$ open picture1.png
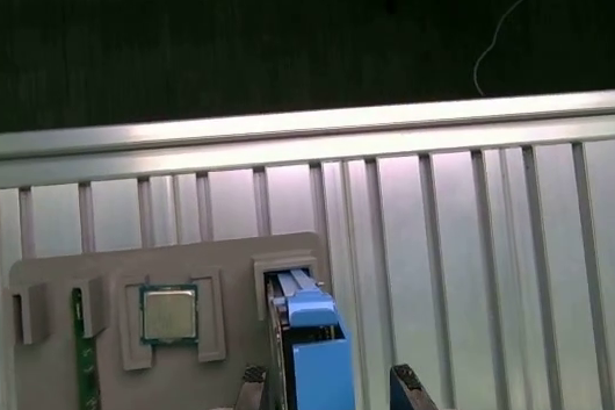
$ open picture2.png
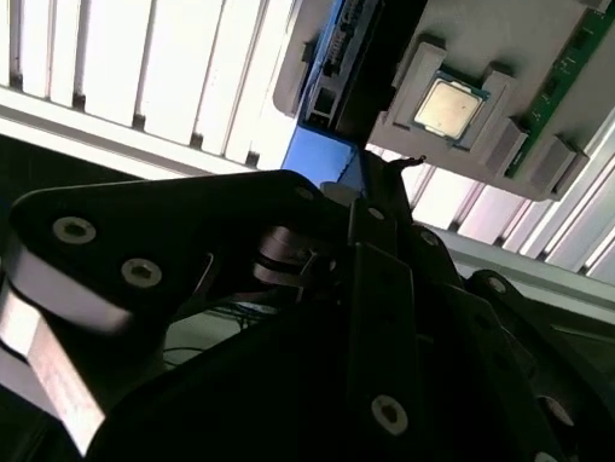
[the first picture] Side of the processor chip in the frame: left.
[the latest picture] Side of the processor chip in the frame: right.
